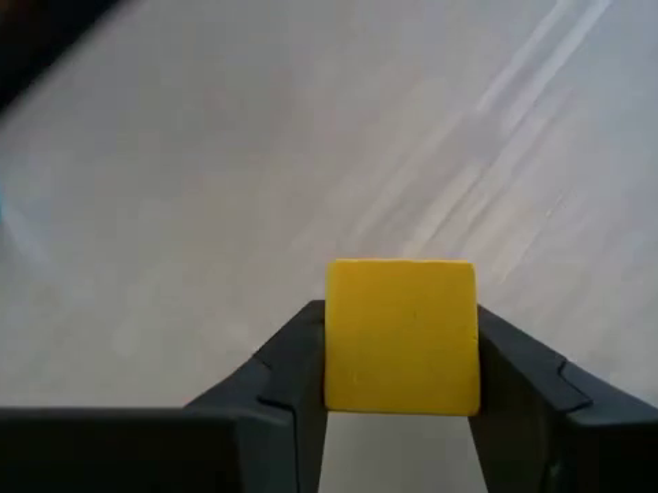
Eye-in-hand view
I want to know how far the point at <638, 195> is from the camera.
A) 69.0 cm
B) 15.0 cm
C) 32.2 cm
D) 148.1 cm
B) 15.0 cm
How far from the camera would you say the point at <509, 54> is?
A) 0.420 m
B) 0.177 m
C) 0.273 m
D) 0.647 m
B) 0.177 m
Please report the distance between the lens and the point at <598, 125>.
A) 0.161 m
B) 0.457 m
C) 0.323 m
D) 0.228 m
A) 0.161 m
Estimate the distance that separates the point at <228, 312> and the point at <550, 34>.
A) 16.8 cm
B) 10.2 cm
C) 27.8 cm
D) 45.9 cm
A) 16.8 cm
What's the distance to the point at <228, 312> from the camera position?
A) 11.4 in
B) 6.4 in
B) 6.4 in
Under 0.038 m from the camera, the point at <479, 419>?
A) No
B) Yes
A) No
